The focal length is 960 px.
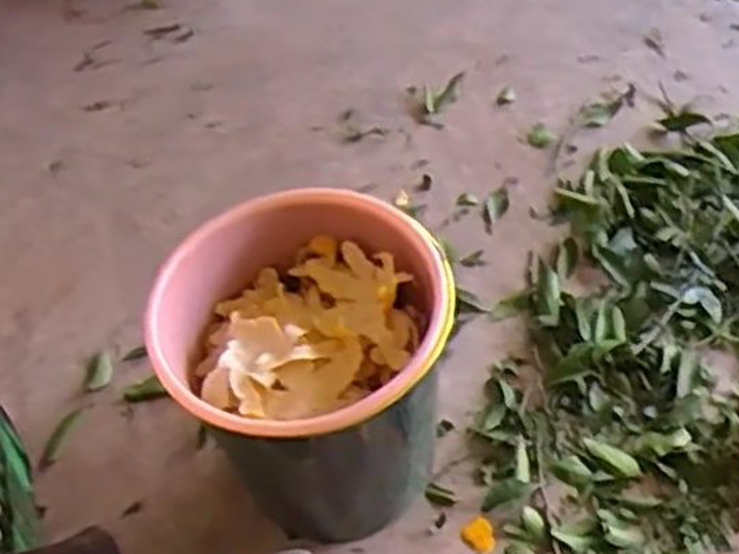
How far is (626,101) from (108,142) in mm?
626

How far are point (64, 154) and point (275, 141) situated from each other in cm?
24.8

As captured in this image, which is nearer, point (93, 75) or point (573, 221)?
point (573, 221)

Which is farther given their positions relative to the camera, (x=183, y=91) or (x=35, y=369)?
(x=183, y=91)

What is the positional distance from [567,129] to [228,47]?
45.9 centimetres

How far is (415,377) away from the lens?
0.67 m

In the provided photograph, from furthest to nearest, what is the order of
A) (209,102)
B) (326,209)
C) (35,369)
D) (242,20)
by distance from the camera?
(242,20)
(209,102)
(35,369)
(326,209)

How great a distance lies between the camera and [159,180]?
114.7 cm

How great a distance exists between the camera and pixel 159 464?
910 millimetres

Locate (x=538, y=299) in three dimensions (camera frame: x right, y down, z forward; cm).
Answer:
(17.4, 2.3, 98.1)

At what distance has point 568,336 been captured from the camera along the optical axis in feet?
3.08

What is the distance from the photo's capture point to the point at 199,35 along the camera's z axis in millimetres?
1309

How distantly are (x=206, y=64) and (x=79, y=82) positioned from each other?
0.519 feet

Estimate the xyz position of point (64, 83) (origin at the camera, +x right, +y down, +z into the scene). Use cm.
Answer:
(-38.1, -24.2, 125.8)

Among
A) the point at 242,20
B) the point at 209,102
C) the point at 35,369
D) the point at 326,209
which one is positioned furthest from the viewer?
the point at 242,20

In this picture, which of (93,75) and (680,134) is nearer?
(680,134)

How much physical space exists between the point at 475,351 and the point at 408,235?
0.784ft

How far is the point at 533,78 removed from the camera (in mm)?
1212

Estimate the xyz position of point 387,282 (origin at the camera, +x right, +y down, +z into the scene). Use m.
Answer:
(0.015, 0.004, 0.768)

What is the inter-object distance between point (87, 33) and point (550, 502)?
0.88 m

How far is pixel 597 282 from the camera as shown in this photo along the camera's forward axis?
3.228 ft

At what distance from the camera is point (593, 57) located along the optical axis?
1.24 metres

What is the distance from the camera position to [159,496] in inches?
34.69
